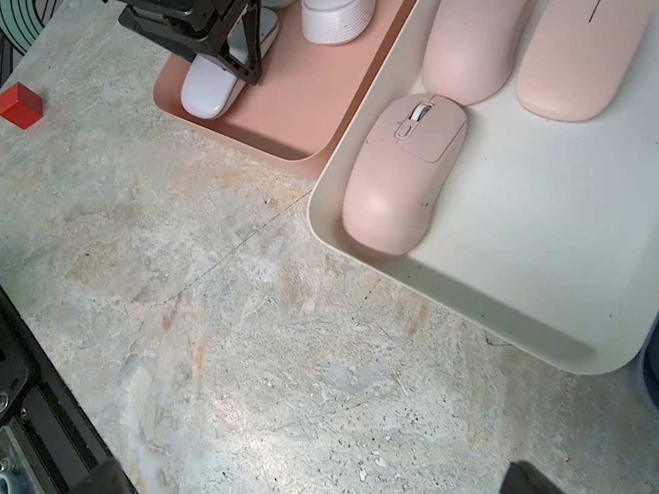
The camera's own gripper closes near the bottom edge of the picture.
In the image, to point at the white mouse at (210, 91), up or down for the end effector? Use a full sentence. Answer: In the wrist camera image, pointing straight at the white mouse at (210, 91) requires the gripper to move up.
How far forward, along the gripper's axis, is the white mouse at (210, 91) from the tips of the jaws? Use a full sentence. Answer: The fingertips would come level with the white mouse at (210, 91) after a forward move of 12.3in.
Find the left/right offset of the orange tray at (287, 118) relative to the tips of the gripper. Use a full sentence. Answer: The sideways correction needed to align the end effector with the orange tray is 0.7in to the left.
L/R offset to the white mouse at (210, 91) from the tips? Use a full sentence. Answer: The lateral move that lines the hand up with the white mouse at (210, 91) is 3.4in to the left.
